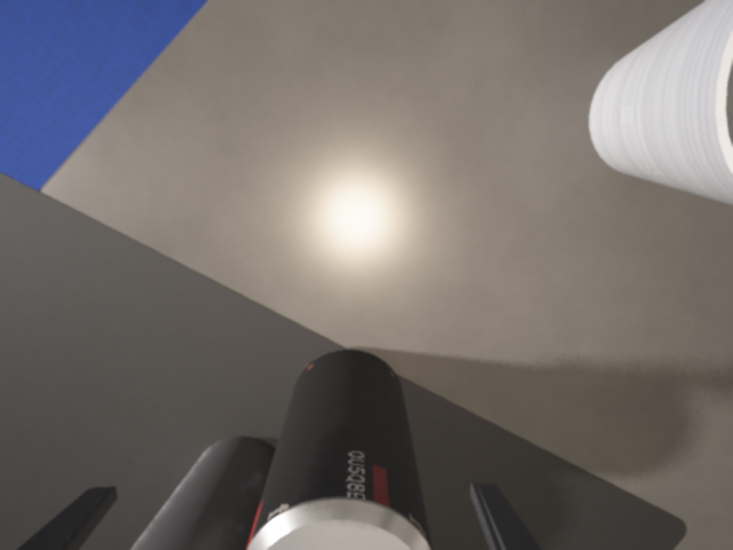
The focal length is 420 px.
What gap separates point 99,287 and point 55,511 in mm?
160

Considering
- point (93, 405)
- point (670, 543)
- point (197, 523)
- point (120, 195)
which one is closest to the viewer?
point (197, 523)

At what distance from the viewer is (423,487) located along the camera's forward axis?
0.28 m

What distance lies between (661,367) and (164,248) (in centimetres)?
30.0

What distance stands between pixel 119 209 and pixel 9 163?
3.149ft

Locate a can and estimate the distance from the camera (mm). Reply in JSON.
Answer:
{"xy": [344, 463], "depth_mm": 151}

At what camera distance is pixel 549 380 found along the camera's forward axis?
25.7 cm

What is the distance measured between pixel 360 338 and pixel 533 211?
12.0cm

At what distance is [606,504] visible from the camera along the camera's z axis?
28.0cm

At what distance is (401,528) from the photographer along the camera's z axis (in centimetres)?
13.5

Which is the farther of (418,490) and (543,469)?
(543,469)

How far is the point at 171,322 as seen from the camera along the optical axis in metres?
0.24

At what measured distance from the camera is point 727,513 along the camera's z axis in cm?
28.5

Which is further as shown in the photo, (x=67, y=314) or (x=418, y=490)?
(x=67, y=314)

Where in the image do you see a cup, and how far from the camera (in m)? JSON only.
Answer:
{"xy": [674, 105], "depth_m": 0.147}

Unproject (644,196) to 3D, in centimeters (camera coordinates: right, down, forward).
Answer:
(15.1, -4.3, 23.0)

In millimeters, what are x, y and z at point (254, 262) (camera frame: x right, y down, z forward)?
(-62, -7, 236)

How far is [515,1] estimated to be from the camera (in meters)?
0.21

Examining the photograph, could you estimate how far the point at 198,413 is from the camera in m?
0.26
